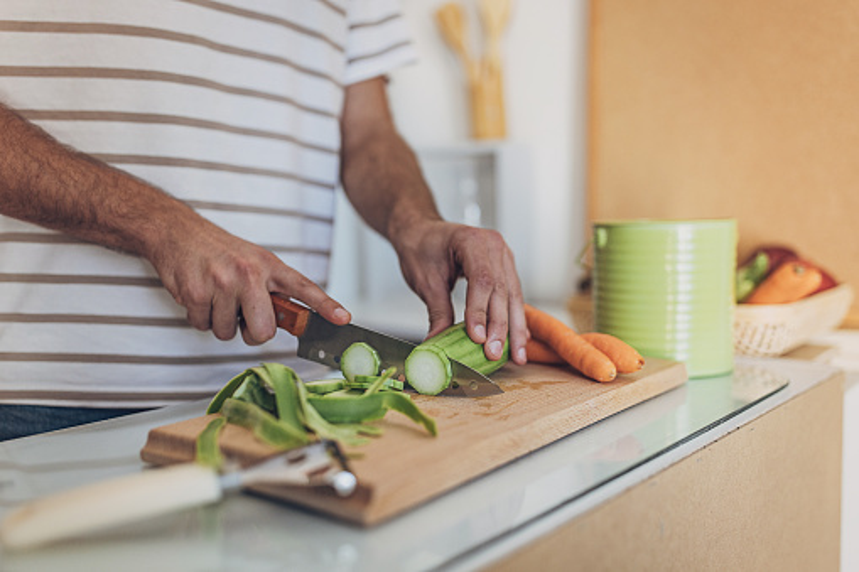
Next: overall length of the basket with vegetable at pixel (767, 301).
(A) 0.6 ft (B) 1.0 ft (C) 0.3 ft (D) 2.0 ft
B
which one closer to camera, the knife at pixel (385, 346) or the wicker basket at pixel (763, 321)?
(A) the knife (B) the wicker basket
A
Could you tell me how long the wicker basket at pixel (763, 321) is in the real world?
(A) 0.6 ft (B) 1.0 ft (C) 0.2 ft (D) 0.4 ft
B
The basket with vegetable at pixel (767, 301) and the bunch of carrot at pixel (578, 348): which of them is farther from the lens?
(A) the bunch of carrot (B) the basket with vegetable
B
